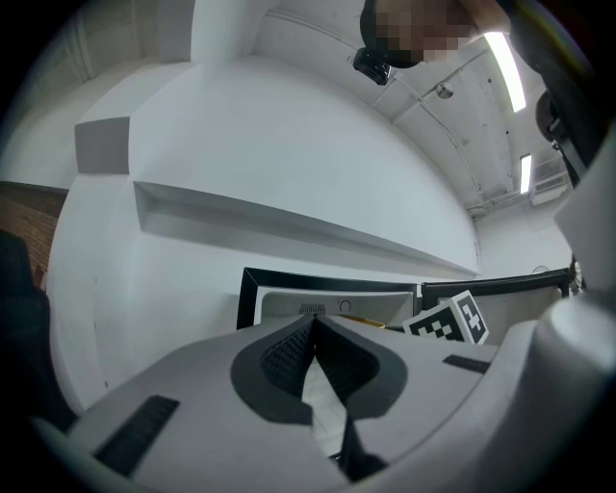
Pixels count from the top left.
Pixel (x=224, y=121) lies at roughly 48.2 cm from the camera.
Measured in 3D, the distance from pixel (x=303, y=231) to pixel (x=212, y=309) is 52.9 cm.
Of pixel (x=328, y=191) and pixel (x=236, y=293), nearest the camera position is pixel (x=236, y=293).
In the comparison between pixel (x=212, y=309) and pixel (x=412, y=215), the closer to the camera is pixel (x=212, y=309).
Measured from the camera, pixel (x=381, y=177) is 84.5 cm away.
